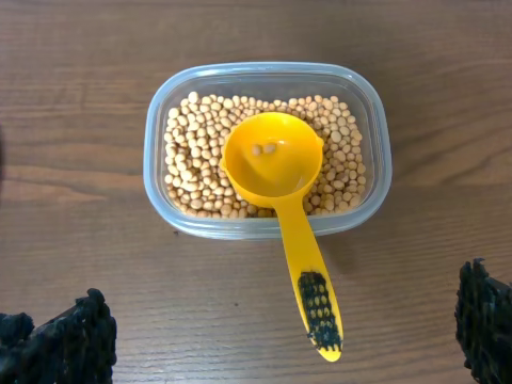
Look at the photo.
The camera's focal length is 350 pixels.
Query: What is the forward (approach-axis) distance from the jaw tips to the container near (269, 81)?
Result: About 188 millimetres
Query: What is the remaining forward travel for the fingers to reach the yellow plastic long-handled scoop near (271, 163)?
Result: About 167 millimetres
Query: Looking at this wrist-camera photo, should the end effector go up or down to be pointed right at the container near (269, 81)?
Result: Up
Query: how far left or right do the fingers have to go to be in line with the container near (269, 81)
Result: Left by 3 millimetres
